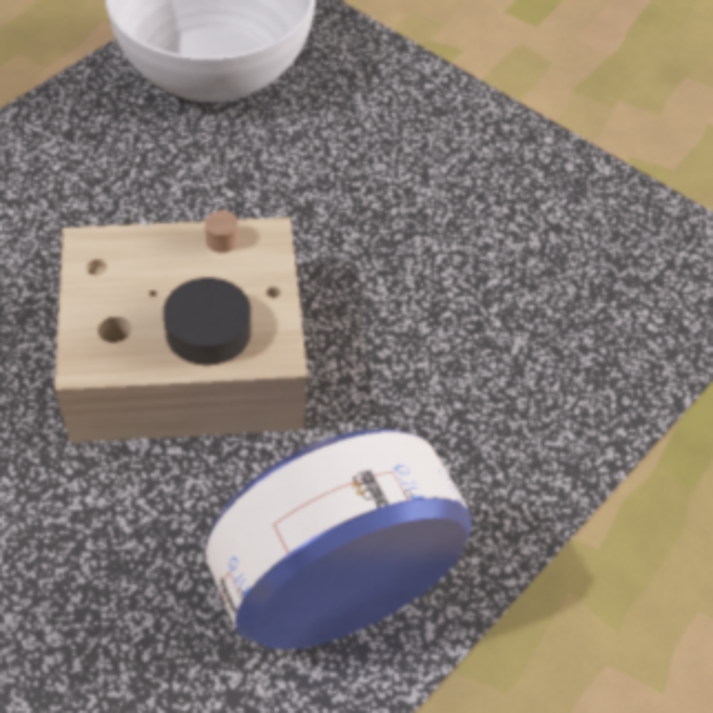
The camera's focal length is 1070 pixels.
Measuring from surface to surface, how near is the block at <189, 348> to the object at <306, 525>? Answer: 5.3 centimeters.
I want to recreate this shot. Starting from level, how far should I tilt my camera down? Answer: 53 degrees.
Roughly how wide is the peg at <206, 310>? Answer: 3.4 centimeters.
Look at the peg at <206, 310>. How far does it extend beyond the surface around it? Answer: 1.3 centimeters.
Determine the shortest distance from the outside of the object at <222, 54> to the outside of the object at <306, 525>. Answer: 22.7 centimeters.
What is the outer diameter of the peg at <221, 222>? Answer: 1.4 centimeters.
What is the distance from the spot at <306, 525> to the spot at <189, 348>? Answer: 10.7 centimeters.
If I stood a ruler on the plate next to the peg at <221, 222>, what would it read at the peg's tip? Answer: 1.1 centimeters.
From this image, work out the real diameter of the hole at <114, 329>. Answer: 1.3 centimeters.
